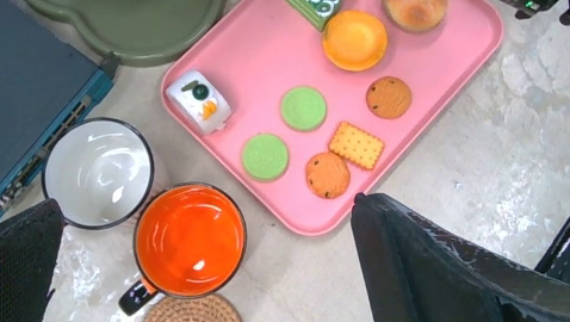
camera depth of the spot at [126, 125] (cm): 39.7
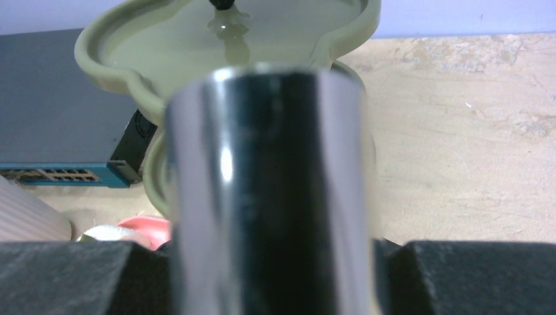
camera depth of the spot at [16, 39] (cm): 48.9
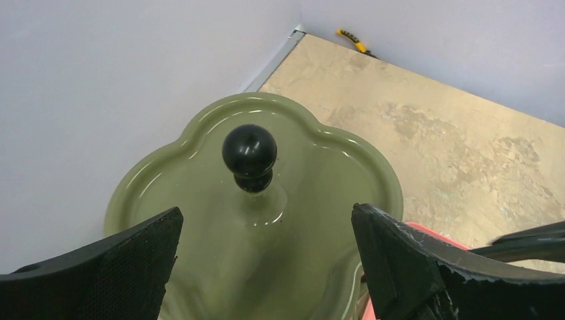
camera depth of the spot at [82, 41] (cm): 28.7
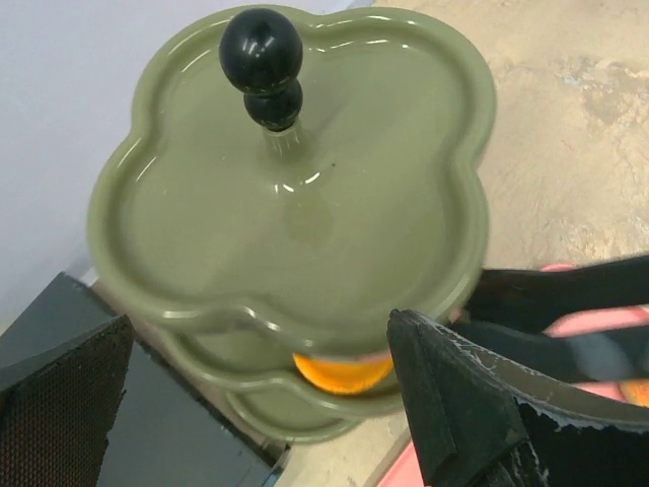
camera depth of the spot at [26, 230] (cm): 39.6
